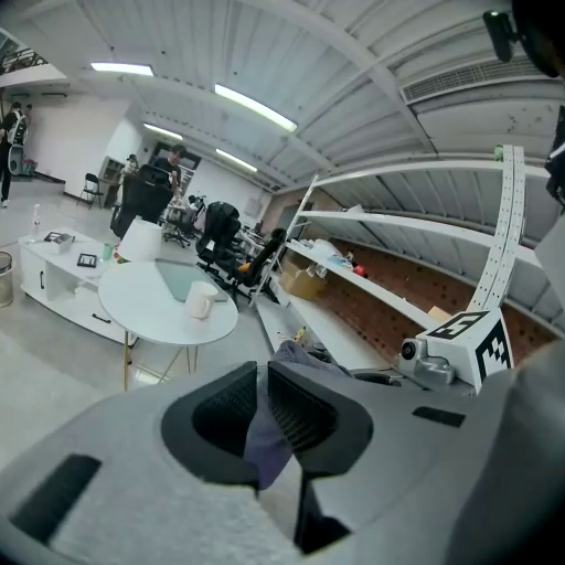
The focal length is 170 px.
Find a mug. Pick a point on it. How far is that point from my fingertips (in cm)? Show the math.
Where the fingertips would meet: pixel (271, 358), depth ≈ 11.0 cm
Mug: pixel (200, 299), depth ≈ 46.3 cm
Ahead = object depth - fingertip depth = 46.3 - 11.0 = 35.3 cm
Right of the fingertips ≈ -18.0 cm
Down from the fingertips ≈ -0.1 cm
Total distance = √(ahead² + right² + down²) = √(35.3² + (-18.0)² + (-0.1)²) = 39.6 cm
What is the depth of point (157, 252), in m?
0.737
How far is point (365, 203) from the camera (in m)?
1.625
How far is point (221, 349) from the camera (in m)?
1.339
